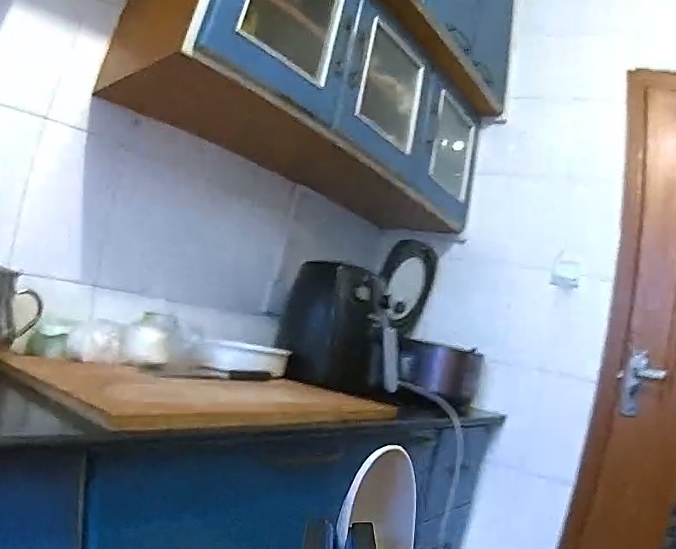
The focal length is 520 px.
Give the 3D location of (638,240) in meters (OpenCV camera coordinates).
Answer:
(0.842, -0.137, 1.324)

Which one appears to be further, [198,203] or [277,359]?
[198,203]

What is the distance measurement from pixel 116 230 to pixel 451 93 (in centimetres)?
101.8

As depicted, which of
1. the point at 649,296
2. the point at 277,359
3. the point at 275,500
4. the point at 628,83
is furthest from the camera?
the point at 628,83

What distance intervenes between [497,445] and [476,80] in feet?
3.570

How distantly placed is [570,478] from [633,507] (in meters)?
0.206

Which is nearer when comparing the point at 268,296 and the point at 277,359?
the point at 277,359

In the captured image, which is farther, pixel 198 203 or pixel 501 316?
pixel 501 316

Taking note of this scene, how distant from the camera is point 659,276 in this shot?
4.159 ft

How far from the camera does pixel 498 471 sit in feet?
4.645

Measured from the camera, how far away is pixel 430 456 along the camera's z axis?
111.8cm

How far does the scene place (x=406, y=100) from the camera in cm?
129.3

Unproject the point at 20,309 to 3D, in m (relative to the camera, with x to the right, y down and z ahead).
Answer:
(-0.538, 0.032, 0.780)

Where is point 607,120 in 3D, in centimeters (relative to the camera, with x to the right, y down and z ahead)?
(82.5, -52.9, 145.6)

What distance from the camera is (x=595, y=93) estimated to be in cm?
149.3

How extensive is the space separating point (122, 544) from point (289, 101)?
0.790 m

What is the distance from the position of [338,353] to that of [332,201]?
0.590m

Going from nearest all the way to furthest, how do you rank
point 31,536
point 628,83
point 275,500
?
point 31,536 → point 275,500 → point 628,83

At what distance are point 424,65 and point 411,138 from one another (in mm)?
235

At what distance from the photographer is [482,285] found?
157.9 cm

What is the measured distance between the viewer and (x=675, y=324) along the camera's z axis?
3.986 feet

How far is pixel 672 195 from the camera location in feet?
4.230

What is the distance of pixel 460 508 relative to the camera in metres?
1.331
